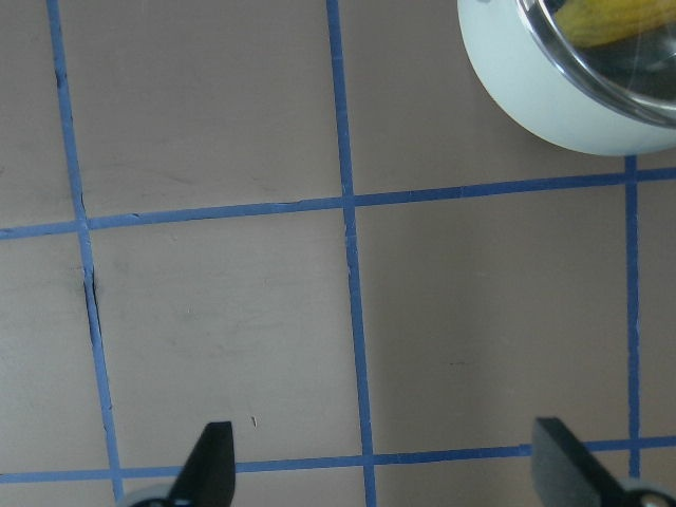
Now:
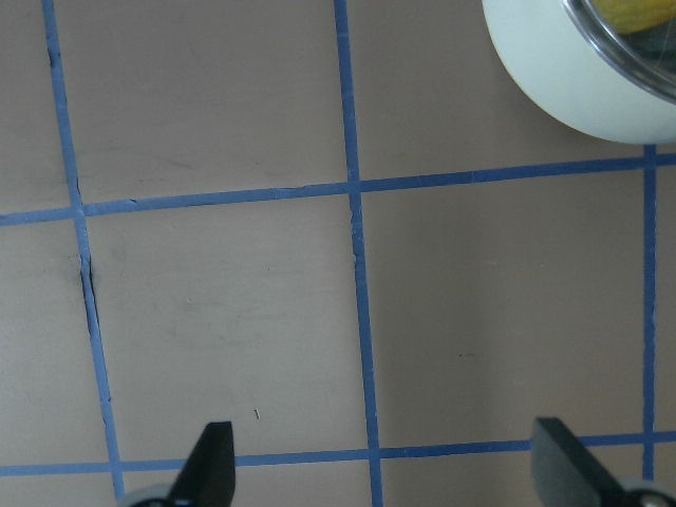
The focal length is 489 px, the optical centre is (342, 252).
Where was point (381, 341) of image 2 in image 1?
[375, 350]
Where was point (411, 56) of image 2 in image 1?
[402, 77]
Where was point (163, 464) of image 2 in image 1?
[162, 470]
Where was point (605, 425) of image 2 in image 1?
[592, 431]
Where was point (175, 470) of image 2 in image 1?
[175, 474]
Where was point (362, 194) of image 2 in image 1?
[356, 209]
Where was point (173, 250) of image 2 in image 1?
[174, 263]
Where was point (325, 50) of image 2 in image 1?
[320, 71]
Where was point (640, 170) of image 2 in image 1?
[622, 185]
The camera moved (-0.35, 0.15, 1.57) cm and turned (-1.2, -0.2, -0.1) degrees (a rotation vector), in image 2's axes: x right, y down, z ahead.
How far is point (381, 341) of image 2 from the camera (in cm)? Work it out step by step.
Same point in image 1: (375, 350)
Lens distortion: small
Without the rotation = (375, 350) rotated by (1.2, 0.2, 0.1) degrees = (376, 339)
Shift in x = 376 - 381 = -5 px, too small to triangulate
Depth by eye ~ 42.4 cm
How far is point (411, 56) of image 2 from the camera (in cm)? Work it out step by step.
Same point in image 1: (402, 77)
Lens distortion: small
Without the rotation = (402, 77) rotated by (1.2, 0.2, 0.1) degrees = (405, 65)
Shift in y = 65 - 56 = 9 px, too small to triangulate
Depth by eye ~ 39.2 cm
